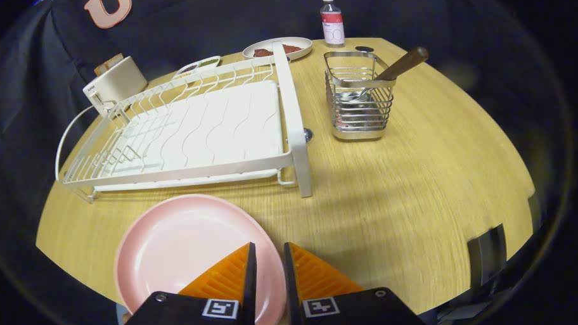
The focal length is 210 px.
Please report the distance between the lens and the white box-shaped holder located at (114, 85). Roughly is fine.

0.39 metres

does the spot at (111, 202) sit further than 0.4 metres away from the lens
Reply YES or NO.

NO

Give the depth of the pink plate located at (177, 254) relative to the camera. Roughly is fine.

0.17 metres

